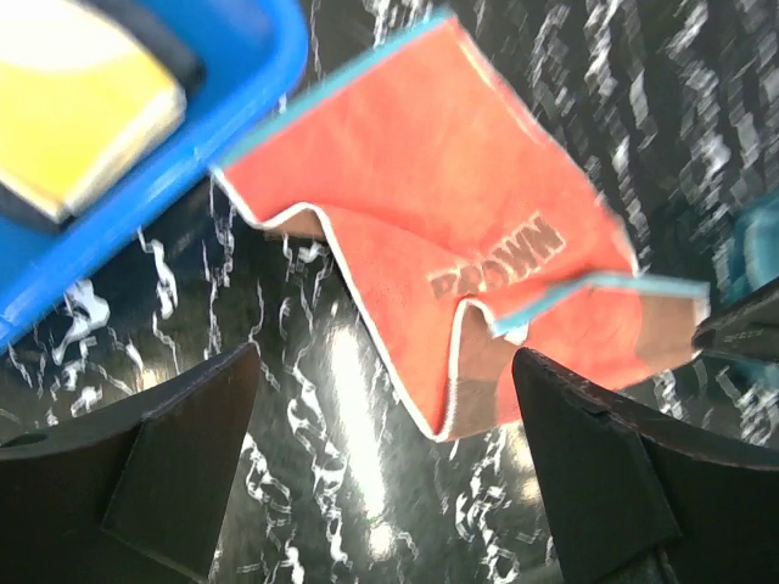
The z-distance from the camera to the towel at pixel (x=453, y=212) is four hundred eight millimetres.
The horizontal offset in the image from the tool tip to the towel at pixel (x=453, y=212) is fifty-four millimetres to the right.
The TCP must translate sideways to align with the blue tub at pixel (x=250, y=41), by eighty-two millimetres to the left.
